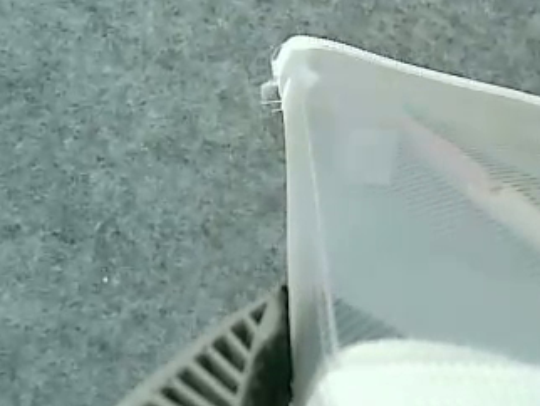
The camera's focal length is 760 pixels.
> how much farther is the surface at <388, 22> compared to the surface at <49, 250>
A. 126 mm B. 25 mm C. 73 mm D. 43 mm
D
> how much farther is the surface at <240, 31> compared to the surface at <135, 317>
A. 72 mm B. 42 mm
B
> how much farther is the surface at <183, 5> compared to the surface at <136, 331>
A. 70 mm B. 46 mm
B
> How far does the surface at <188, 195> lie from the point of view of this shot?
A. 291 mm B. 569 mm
A
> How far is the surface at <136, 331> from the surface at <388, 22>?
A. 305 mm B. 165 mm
B
